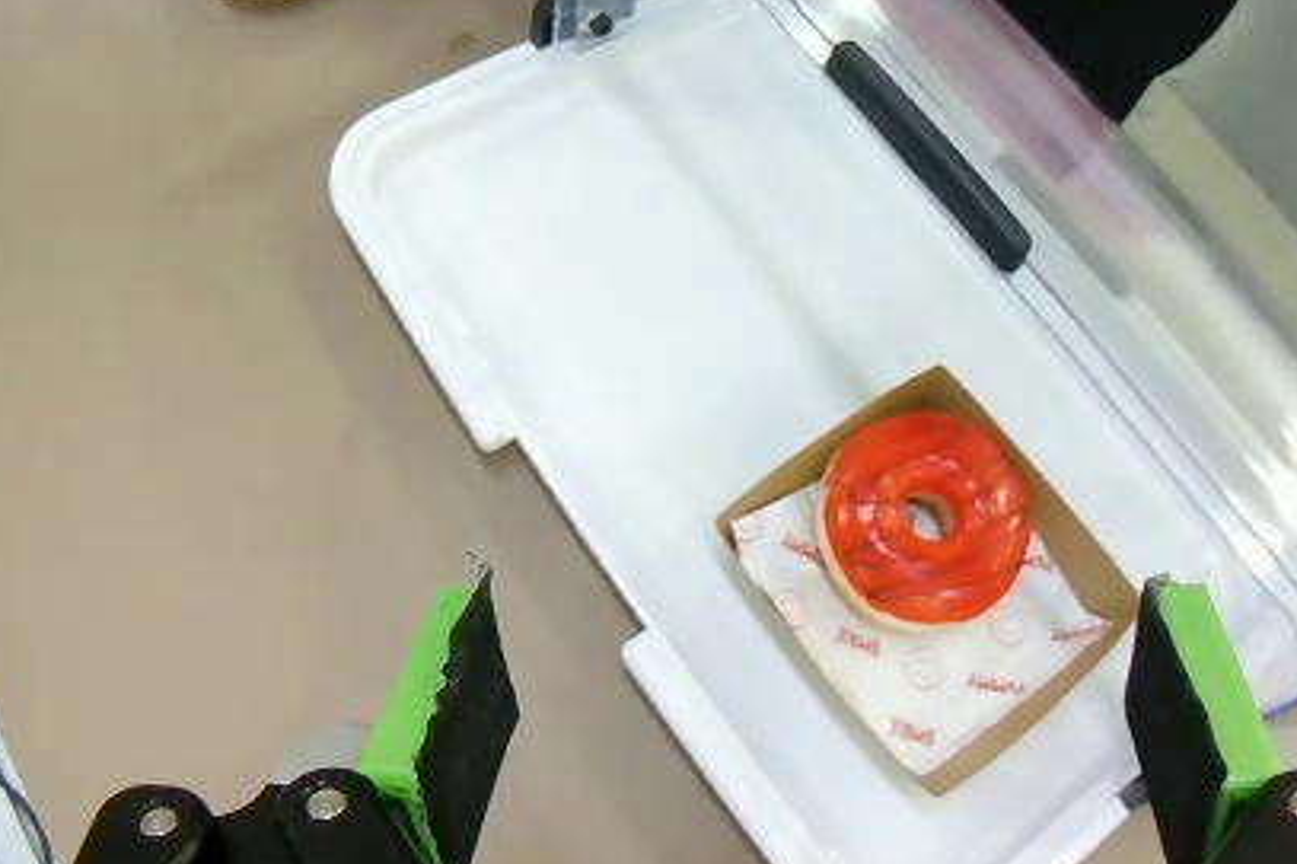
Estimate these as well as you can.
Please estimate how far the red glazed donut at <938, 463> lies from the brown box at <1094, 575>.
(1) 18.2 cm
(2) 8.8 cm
2

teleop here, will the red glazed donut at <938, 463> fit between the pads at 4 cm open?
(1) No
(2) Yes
1

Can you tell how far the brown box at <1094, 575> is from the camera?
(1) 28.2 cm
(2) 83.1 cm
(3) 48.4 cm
3

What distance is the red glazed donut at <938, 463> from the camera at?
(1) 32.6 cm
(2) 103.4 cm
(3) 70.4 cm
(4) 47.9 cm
4

